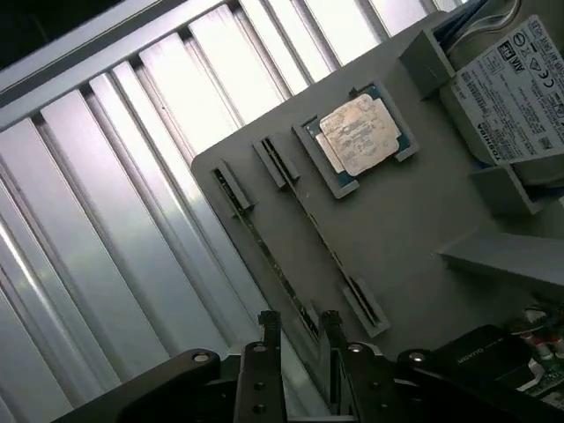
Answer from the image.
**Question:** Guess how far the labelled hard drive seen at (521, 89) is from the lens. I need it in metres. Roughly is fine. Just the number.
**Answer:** 0.16

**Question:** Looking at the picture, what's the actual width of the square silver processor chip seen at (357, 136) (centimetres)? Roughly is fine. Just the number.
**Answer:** 4

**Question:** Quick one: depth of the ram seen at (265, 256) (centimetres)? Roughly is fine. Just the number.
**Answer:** 24

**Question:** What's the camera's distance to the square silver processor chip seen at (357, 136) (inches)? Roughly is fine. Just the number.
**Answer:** 9

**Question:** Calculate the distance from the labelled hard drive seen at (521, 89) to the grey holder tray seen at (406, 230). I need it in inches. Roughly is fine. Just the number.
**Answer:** 4

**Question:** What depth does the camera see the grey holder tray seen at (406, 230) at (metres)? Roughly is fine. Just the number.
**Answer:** 0.24

